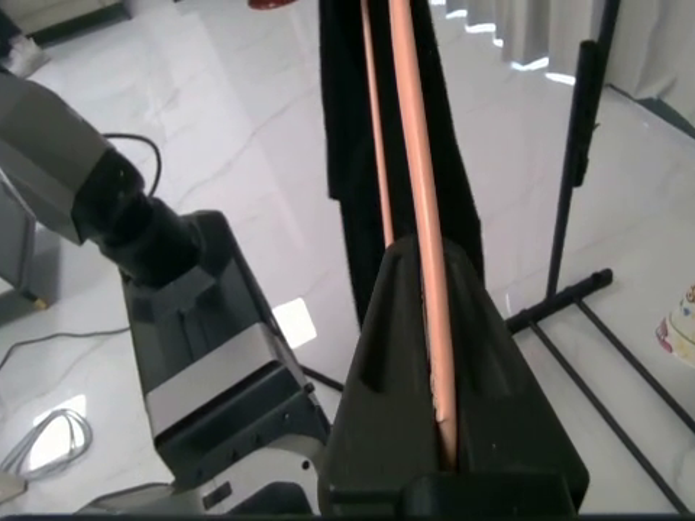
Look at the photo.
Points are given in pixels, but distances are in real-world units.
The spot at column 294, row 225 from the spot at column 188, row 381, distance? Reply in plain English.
118.8 centimeters

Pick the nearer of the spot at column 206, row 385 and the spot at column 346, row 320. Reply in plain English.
It's the spot at column 206, row 385.

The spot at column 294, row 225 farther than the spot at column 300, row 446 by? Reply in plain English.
It's 122.4 centimeters farther away.

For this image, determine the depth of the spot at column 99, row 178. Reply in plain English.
Around 45.0 centimeters.

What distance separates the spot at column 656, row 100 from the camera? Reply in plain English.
Looks like 154.6 centimeters.

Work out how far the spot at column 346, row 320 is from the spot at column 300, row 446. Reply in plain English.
They're about 94.4 centimeters apart.

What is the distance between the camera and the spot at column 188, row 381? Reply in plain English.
Looks like 47.8 centimeters.

